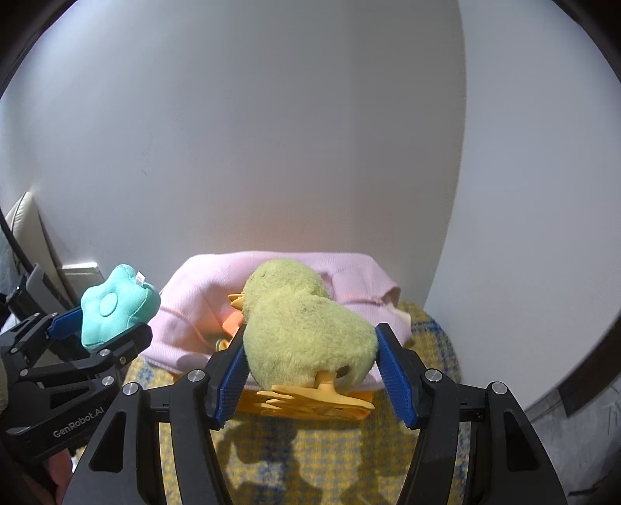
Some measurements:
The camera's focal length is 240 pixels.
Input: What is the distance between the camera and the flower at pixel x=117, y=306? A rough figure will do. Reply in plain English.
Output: Roughly 13cm from the viewpoint.
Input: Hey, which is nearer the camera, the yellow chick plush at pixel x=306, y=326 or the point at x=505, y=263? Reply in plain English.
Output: It's the yellow chick plush at pixel x=306, y=326.
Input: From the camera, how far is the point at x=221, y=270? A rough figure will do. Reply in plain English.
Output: Approximately 34cm.
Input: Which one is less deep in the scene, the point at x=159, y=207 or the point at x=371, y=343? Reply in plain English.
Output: The point at x=371, y=343, it seems.
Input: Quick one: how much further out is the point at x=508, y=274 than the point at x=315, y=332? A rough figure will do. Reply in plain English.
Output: I'd say 15cm.
